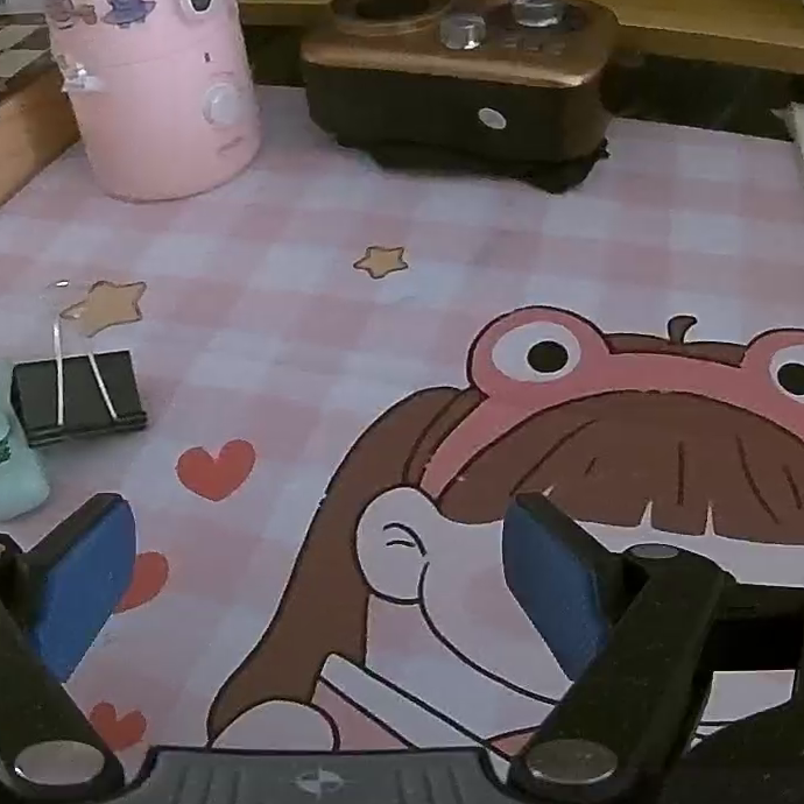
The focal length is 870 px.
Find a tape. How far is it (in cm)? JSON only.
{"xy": [0, 446], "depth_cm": 27.0}
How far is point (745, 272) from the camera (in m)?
0.30
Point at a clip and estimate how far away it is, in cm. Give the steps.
Location: (78, 397)
Edges: (13, 384), (132, 364)
Size in the image = √((132 - 13)² + (384 - 364)²) = 121 px
Physical size ≈ 4.1 cm
Distance from the camera = focal length × physical size / size in the image = 870 × 4.1 / 121 = 29.5 cm
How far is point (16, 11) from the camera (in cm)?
50.4
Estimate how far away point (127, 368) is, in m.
0.29
